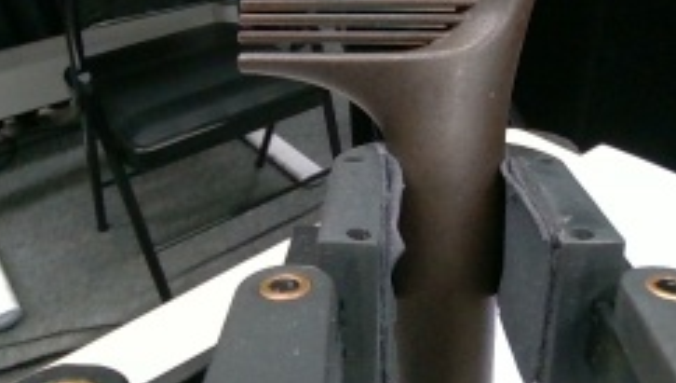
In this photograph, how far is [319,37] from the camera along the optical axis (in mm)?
99

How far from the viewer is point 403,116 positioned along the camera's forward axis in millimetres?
97

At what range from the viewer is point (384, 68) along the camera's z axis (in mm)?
96

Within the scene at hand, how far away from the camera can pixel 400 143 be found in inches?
3.86

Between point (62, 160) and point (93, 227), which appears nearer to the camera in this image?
point (93, 227)

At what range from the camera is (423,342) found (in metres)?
0.10

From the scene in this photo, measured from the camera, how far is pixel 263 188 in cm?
157.4

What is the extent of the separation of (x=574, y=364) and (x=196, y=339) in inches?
13.30

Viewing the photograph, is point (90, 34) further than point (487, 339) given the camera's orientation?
Yes

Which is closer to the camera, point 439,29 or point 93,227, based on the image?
point 439,29

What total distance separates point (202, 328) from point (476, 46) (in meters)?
0.34

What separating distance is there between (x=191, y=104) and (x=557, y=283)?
105.3 centimetres

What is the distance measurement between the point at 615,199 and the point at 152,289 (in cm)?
110.6

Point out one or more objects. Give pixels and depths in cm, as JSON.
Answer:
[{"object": "dark brown comb", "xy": [445, 71], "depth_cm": 9.3}]

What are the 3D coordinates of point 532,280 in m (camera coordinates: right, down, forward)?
(0.028, 0.013, 0.084)

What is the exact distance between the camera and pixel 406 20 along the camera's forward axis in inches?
3.82

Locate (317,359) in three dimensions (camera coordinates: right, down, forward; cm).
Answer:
(-0.2, 1.7, 6.2)

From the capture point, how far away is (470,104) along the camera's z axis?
0.10 meters
